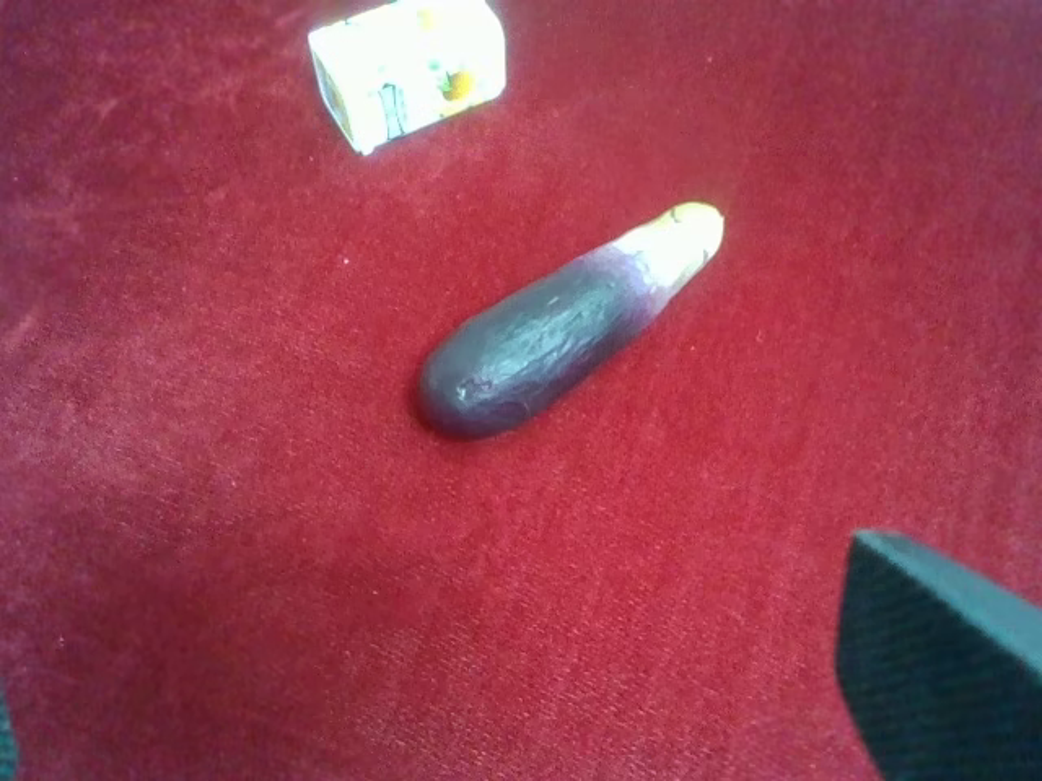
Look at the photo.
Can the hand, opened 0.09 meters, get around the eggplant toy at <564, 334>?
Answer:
yep
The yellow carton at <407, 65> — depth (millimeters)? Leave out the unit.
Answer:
435
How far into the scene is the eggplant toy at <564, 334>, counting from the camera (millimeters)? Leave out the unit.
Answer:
366
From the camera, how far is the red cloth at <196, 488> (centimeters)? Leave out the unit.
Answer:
38.0
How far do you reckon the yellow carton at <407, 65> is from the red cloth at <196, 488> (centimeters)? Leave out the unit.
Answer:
20.1
